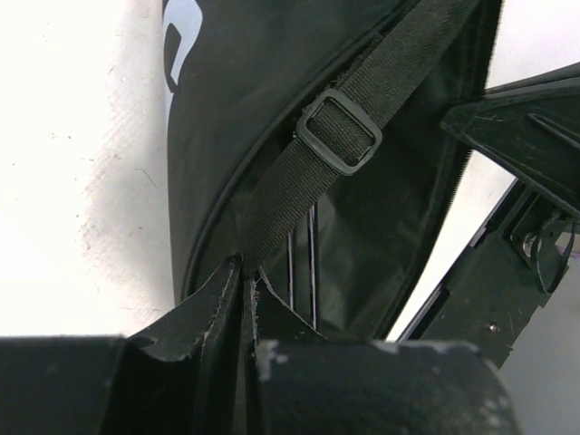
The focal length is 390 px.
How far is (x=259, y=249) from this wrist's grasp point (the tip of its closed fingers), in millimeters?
20

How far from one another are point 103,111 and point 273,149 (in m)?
0.19

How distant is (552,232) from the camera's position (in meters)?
0.49

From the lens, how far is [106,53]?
259 millimetres

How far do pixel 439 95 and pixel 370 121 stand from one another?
0.258ft

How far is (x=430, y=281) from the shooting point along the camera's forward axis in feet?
1.40

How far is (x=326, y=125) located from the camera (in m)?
0.13

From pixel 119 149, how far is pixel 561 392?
0.64 m

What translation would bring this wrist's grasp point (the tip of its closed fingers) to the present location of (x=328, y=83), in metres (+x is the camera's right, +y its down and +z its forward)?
(0.031, -0.062, -0.018)

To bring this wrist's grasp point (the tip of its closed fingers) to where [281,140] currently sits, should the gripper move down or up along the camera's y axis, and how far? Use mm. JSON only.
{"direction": "up", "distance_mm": 45}

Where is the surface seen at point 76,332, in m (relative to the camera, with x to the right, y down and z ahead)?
(-0.155, 0.083, 0.270)

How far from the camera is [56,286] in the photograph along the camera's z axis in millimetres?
261

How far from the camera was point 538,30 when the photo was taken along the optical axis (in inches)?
17.57

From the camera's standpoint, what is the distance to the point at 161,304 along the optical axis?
11.69 inches

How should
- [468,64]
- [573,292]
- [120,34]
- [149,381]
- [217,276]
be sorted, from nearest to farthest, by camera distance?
[149,381] < [217,276] < [468,64] < [120,34] < [573,292]

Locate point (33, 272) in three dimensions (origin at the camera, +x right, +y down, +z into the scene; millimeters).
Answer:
(-176, 38, 254)

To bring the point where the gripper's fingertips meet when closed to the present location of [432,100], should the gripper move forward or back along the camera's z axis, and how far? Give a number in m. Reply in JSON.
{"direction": "forward", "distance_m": 0.043}

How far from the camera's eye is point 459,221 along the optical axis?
43.4 cm

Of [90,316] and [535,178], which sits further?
[90,316]

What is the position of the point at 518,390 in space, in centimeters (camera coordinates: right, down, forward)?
(28.9, 21.9, 51.6)

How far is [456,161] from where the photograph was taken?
0.673 ft

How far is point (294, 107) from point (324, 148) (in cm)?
1.7

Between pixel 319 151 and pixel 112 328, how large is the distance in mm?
235

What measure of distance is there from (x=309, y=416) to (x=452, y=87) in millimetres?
187

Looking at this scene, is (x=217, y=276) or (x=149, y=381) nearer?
(x=149, y=381)

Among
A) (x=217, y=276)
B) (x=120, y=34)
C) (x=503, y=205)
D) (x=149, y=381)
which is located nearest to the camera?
(x=149, y=381)

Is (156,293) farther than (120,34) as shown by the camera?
Yes
